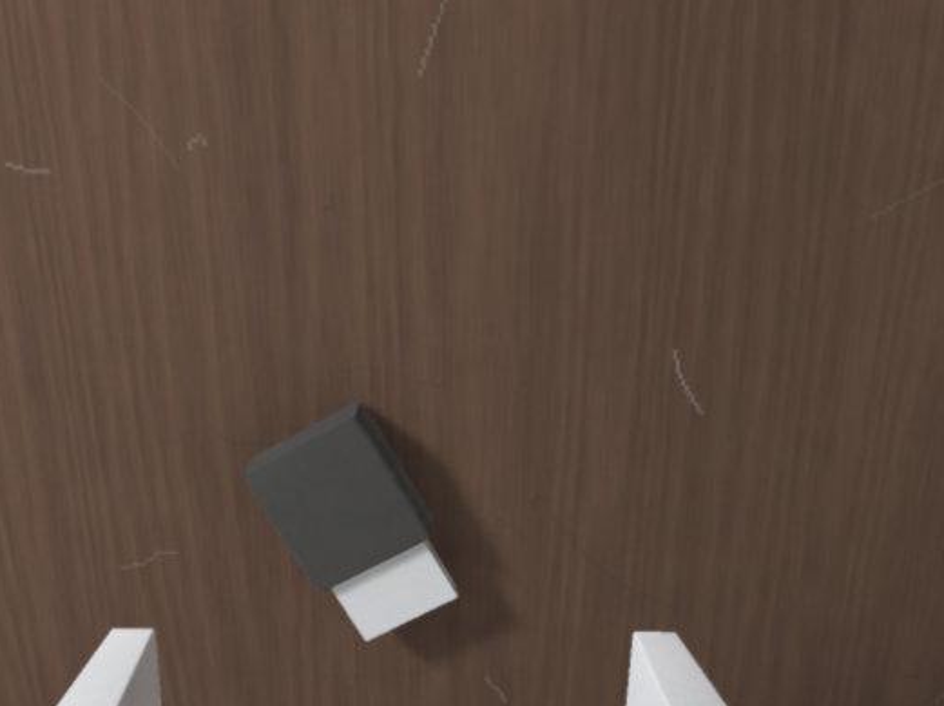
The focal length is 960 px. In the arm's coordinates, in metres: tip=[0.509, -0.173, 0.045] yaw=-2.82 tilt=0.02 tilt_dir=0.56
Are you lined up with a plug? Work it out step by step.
Plug: pixel (354, 520)
Where the gripper would land: (400, 546)
Gap right in the image ≈ -0.010 m
Gap up in the image ≈ 0.005 m
Image right, in the arm's axes = (cos(yaw), sin(yaw)) = (cos(-2.82), sin(-2.82)) = (-0.949, -0.316)
Image up, in the arm's axes = (-sin(yaw), cos(yaw)) = (0.316, -0.949)
Move = gap right × image right + gap up × image up = -0.010 × (-0.949, -0.316) + 0.005 × (0.316, -0.949) = (0.011, -0.002) m
Goal = tip + move = (0.509, -0.173) + (0.011, -0.002) = (0.520, -0.175) m
Length of the move = √(0.011² + (-0.002)²) = 0.011 m
Lined up (within 0.02 m)? 0.011 < 0.02, so yes
